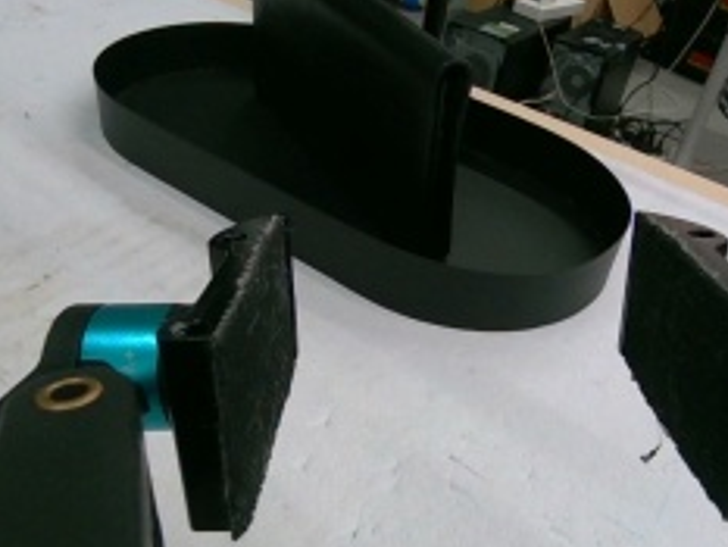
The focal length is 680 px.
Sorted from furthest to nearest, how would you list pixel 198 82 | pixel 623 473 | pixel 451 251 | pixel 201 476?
1. pixel 198 82
2. pixel 451 251
3. pixel 623 473
4. pixel 201 476

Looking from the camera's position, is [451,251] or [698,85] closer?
[451,251]

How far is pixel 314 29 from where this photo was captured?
1.078 feet

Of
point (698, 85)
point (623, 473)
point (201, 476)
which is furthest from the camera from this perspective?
point (698, 85)

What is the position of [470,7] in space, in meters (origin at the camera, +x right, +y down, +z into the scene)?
(0.410, -1.015, 2.616)

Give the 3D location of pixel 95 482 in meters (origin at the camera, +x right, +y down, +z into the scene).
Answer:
(-0.024, 0.019, 0.061)

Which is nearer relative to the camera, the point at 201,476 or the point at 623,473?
the point at 201,476

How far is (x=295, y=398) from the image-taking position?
0.765 ft

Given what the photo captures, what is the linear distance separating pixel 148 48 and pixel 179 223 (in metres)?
0.154

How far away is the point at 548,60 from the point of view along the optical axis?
170.0cm

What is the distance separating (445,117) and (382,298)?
0.075m

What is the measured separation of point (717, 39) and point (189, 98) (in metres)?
2.606

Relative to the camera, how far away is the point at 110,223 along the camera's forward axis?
30.4 cm

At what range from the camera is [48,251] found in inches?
11.14

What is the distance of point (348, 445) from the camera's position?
21.9 cm

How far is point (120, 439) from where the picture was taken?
0.218 feet

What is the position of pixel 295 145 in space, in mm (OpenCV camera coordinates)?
(-37, -70, 381)

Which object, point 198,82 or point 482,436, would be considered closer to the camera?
point 482,436

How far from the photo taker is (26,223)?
0.974ft

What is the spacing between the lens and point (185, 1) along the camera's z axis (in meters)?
0.558

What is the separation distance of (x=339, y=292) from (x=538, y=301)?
0.081 meters

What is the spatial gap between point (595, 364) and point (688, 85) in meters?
2.607

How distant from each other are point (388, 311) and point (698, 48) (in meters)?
2.713
